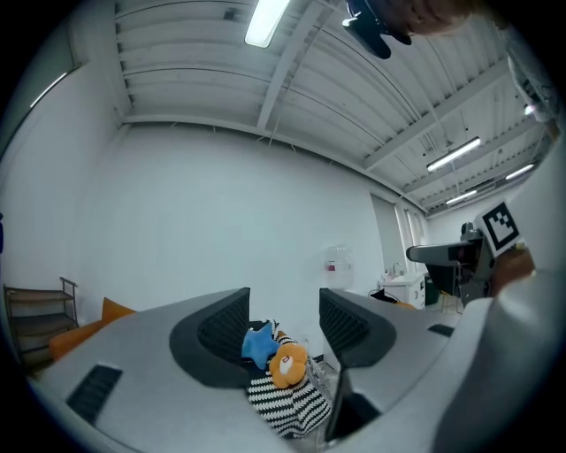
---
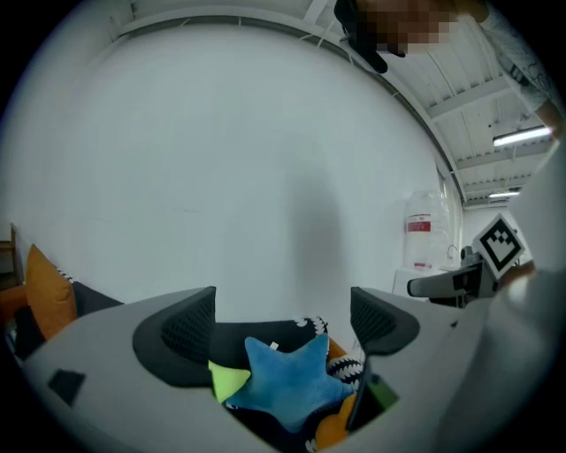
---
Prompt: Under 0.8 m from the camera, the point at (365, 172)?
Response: Yes.

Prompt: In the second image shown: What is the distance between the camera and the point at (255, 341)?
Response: 0.33 m.

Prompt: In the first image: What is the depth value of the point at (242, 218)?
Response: 1.22 m.

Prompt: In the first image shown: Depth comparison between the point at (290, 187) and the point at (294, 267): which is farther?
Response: The point at (290, 187).

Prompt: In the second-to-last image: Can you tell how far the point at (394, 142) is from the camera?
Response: 1.52 m.

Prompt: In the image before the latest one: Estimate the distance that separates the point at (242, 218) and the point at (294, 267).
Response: 0.69 m.

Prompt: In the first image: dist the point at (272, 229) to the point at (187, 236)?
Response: 0.78 m.

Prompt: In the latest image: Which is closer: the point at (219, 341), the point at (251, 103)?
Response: The point at (219, 341).

